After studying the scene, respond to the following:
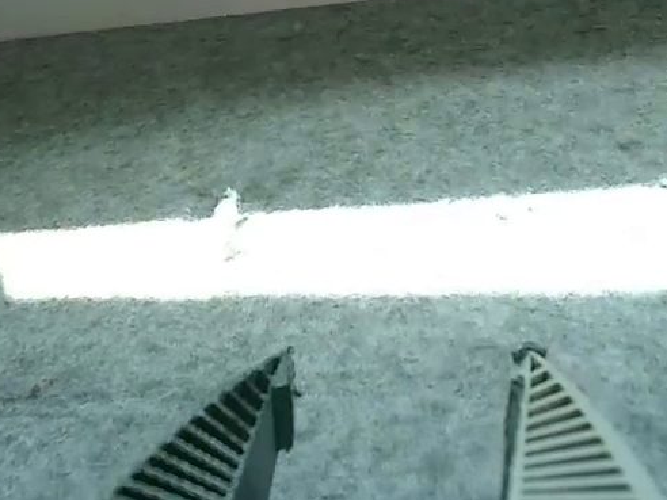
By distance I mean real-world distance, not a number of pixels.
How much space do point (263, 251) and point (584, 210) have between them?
13.9 centimetres

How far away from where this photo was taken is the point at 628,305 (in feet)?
0.74

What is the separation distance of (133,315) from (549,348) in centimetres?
16.3

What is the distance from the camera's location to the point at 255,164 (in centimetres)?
31.3

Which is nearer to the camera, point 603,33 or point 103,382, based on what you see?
point 103,382

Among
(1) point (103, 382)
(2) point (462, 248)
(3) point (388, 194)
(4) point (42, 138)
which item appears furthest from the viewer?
(4) point (42, 138)

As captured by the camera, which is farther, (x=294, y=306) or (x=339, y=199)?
(x=339, y=199)

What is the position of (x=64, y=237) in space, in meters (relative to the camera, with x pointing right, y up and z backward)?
(-0.128, 0.006, -0.292)

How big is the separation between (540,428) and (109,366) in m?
0.18

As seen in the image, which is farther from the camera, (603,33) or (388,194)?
(603,33)

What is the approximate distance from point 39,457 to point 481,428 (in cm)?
15.3

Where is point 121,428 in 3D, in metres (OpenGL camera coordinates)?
(-0.076, -0.064, -0.216)

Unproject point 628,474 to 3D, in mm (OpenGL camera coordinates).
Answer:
(42, -32, -86)

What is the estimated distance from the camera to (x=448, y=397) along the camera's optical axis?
0.21 m

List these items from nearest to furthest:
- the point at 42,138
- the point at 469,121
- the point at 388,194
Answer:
the point at 388,194, the point at 469,121, the point at 42,138

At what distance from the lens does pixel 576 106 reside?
0.31 m

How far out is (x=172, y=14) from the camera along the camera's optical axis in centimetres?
43.6

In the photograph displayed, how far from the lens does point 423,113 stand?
0.33 m

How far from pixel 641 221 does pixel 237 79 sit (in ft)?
0.78

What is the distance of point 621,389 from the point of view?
203 millimetres

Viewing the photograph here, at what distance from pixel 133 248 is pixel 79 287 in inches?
1.14

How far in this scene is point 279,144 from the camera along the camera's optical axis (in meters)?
0.32

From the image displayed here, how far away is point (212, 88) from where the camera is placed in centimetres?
36.8
